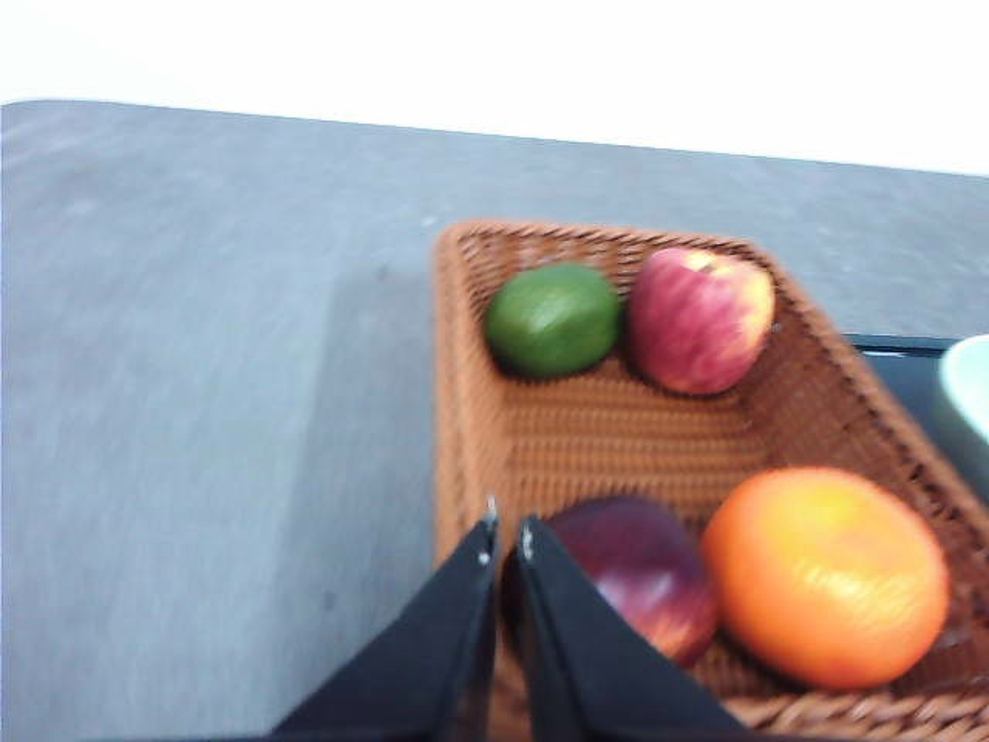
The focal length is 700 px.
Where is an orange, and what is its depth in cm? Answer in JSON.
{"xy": [829, 572], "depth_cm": 21.9}
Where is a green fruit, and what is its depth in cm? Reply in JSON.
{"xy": [553, 317], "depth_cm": 33.9}
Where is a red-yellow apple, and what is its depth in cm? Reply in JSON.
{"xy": [699, 302], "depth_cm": 33.4}
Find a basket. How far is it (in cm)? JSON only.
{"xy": [541, 444], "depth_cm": 33.2}
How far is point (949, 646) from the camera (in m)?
0.240
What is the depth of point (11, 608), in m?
0.249
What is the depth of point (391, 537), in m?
0.294
